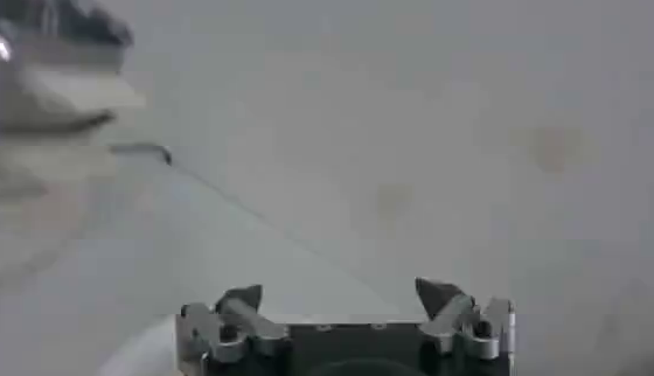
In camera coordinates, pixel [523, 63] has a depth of 50.1 centimetres.
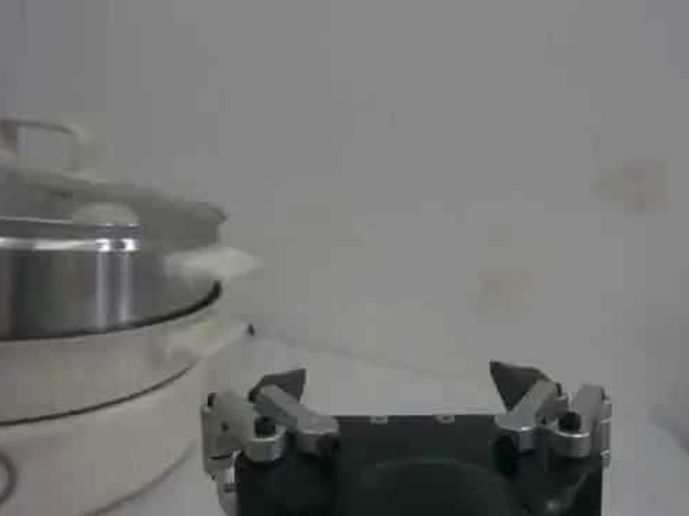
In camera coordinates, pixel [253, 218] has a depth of 72.6 centimetres.
